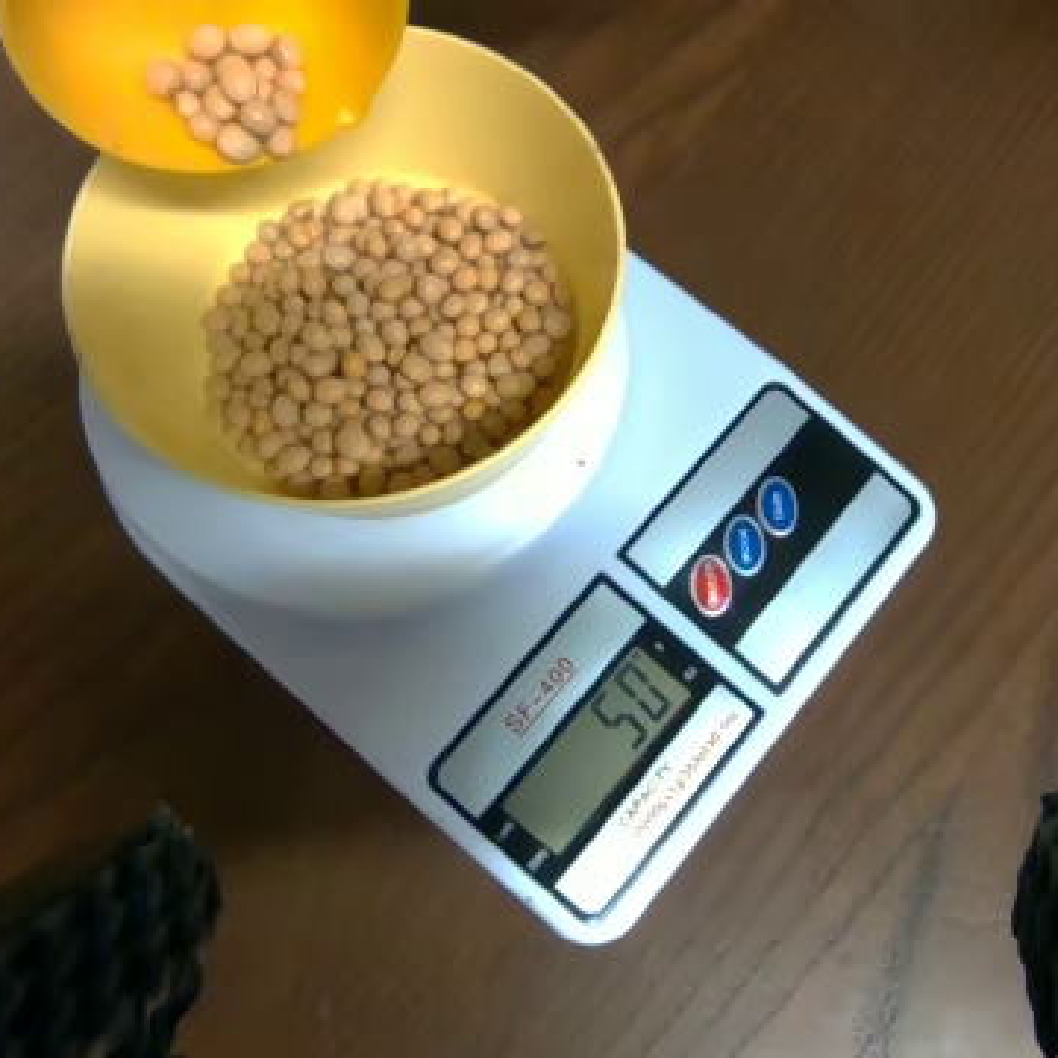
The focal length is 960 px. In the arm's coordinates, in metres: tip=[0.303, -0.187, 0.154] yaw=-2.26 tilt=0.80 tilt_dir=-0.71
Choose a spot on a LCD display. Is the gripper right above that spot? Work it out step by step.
LCD display: at (618, 721)
Spot straight below the gripper: (606, 870)
Gap right in the image ~ 0.002 m
Gap up in the image ~ 0.035 m
Image right, in the arm's axes = (cos(yaw), sin(yaw)) = (cos(-2.26), sin(-2.26)) = (-0.636, -0.772)
Image up, in the arm's axes = (-sin(yaw), cos(yaw)) = (0.772, -0.636)
Move = gap right * image right + gap up * image up = 0.002 * (-0.636, -0.772) + 0.035 * (0.772, -0.636) = (0.026, -0.024) m
Goal = tip + move = (0.303, -0.187) + (0.026, -0.024) = (0.329, -0.211) m
Length of the move = sqrt(0.026**2 + (-0.024)**2) = 0.035 m
Lined up (within 0.02 m)? 0.035 >= 0.02, so no
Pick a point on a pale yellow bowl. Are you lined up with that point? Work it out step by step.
Pale yellow bowl: at (392, 339)
Spot straight below the gripper: (606, 870)
Gap right in the image ~ -0.054 m
Gap up in the image ~ 0.121 m
Image right, in the arm's axes = (cos(yaw), sin(yaw)) = (cos(-2.26), sin(-2.26)) = (-0.636, -0.772)
Image up, in the arm's axes = (-sin(yaw), cos(yaw)) = (0.772, -0.636)
Move = gap right * image right + gap up * image up = -0.054 * (-0.636, -0.772) + 0.121 * (0.772, -0.636) = (0.128, -0.035) m
Goal = tip + move = (0.303, -0.187) + (0.128, -0.035) = (0.431, -0.222) m
Length of the move = sqrt(0.128**2 + (-0.035)**2) = 0.133 m
Lined up (within 0.02 m)? 0.133 >= 0.02, so no
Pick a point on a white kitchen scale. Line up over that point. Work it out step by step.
White kitchen scale: at (859, 451)
Spot straight below the gripper: (606, 870)
Gap right in the image ~ 0.067 m
Gap up in the image ~ 0.110 m
Image right, in the arm's axes = (cos(yaw), sin(yaw)) = (cos(-2.26), sin(-2.26)) = (-0.636, -0.772)
Image up, in the arm's axes = (-sin(yaw), cos(yaw)) = (0.772, -0.636)
Move = gap right * image right + gap up * image up = 0.067 * (-0.636, -0.772) + 0.110 * (0.772, -0.636) = (0.042, -0.122) m
Goal = tip + move = (0.303, -0.187) + (0.042, -0.122) = (0.345, -0.309) m
Length of the move = sqrt(0.042**2 + (-0.122)**2) = 0.129 m
Lined up before the move (within 0.02 m)? 0.129 >= 0.02, so no
